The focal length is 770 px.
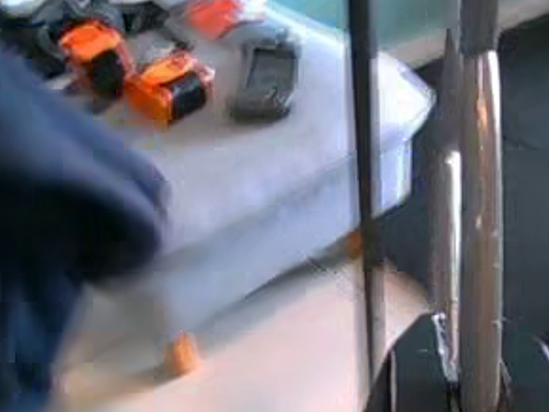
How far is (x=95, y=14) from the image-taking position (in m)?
1.060

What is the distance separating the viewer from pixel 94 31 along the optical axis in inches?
40.23

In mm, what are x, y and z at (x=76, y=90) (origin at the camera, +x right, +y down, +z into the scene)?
(-242, -145, 1018)

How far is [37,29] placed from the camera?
3.396ft

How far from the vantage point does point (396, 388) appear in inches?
3.18

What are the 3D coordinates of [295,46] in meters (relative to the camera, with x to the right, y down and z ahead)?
(0.033, -0.231, 1.127)

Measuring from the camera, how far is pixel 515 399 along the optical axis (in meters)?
0.077

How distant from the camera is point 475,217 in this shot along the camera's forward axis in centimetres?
8.0

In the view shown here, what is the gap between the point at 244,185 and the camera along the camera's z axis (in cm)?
95.6

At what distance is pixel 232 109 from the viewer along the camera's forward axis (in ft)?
3.419

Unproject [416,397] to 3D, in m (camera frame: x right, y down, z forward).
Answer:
(0.015, 0.020, 0.079)

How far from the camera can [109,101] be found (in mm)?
1035
